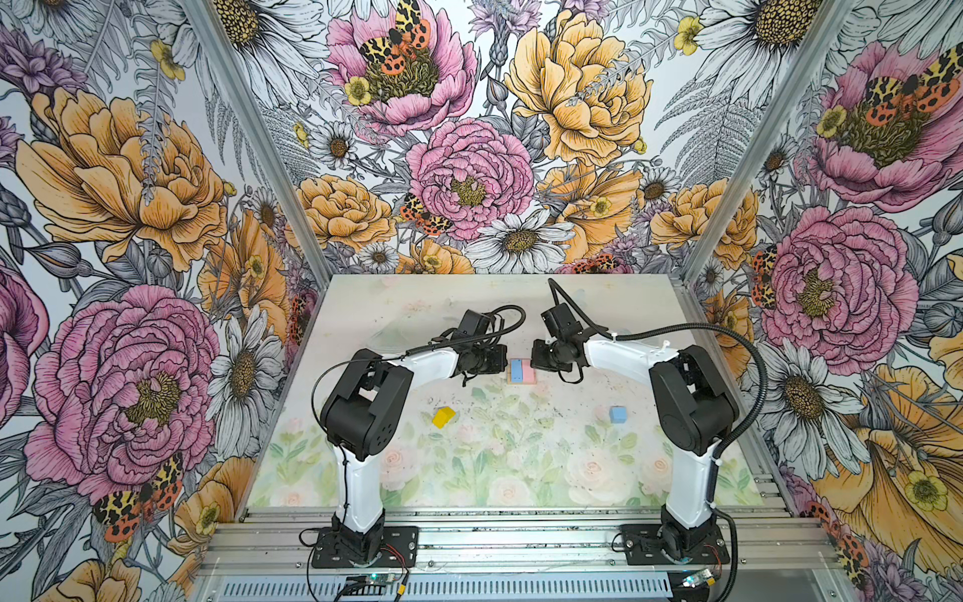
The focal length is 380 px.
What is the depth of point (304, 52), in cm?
78.8
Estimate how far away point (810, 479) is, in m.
0.814
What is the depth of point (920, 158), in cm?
60.5
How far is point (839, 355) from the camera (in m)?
0.751
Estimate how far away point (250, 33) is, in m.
0.756
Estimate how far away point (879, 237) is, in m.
0.670
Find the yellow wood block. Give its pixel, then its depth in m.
(445, 414), 0.919 m
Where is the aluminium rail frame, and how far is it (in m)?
(491, 540), 0.775 m
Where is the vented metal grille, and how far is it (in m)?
(226, 588), 0.710 m
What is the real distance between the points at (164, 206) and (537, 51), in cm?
76.1
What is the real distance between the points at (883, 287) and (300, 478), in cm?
118.8
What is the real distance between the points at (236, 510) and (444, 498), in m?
0.458
